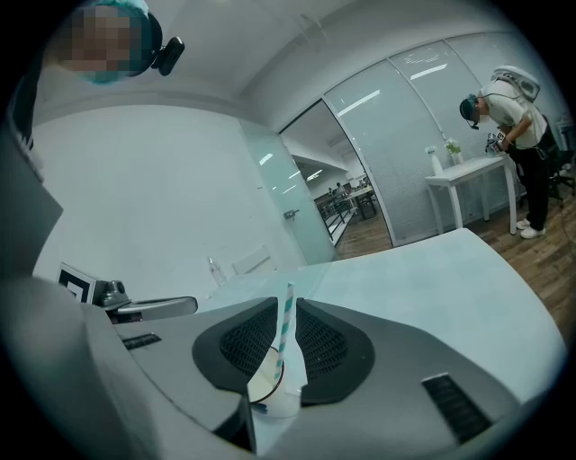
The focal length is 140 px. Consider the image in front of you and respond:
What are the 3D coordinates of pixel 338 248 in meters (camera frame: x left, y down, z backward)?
(-0.996, 0.360, -2.559)

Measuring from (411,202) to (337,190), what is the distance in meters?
2.11

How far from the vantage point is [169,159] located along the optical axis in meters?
0.76

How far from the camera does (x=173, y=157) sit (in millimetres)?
782

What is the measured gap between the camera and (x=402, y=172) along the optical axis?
4.153 ft

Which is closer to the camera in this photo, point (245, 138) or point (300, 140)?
point (245, 138)

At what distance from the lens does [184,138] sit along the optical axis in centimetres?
86.8

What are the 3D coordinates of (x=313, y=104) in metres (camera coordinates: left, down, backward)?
(-0.364, -1.789, -1.509)

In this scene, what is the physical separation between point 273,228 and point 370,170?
4.603ft

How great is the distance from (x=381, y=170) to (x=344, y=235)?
1912 mm

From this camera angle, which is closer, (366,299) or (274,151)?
(366,299)

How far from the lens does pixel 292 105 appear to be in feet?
5.41

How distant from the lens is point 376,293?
0.25 meters

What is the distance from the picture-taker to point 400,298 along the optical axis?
0.20 meters

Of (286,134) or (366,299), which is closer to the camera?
(366,299)

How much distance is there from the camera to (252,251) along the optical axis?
43.29 inches

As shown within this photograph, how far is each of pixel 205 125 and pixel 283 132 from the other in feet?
4.59

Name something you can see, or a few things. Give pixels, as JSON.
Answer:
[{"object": "cup", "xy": [270, 392]}, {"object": "teal-and-white striped straw", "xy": [284, 335]}]
